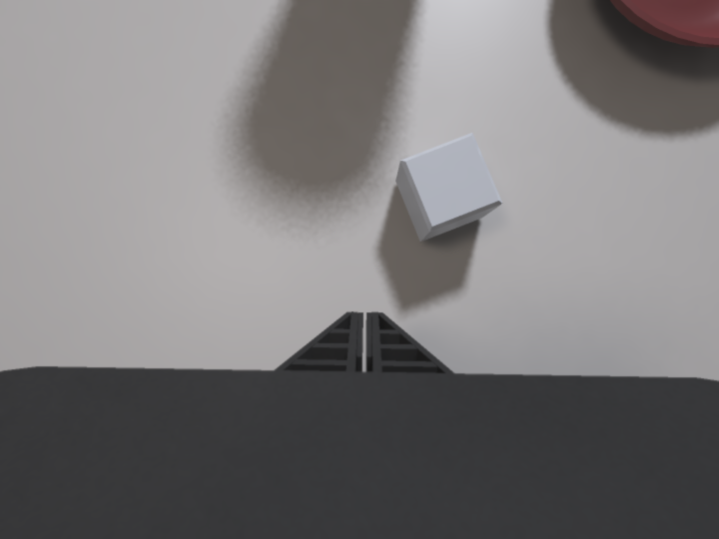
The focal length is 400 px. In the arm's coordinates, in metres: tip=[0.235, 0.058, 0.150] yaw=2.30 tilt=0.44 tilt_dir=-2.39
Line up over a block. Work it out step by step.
Block: at (446, 187)
Where the gripper would land: (365, 312)
Error right in the picture ~ 0.030 m
Error up in the picture ~ 0.051 m
Picture right, in the arm's axes = (cos(yaw), sin(yaw)) = (cos(2.30), sin(2.30)) = (-0.666, 0.746)
Picture up, in the arm's axes = (-sin(yaw), cos(yaw)) = (-0.746, -0.666)
Move = error right * picture right + error up * picture up = 0.030 * (-0.666, 0.746) + 0.051 * (-0.746, -0.666) = (-0.058, -0.012) m
Target = tip + move = (0.235, 0.058) + (-0.058, -0.012) = (0.177, 0.046) m
Length of the move = sqrt((-0.058)**2 + (-0.012)**2) = 0.059 m
Already lined up (within 0.02 m)? 0.059 >= 0.02, so no
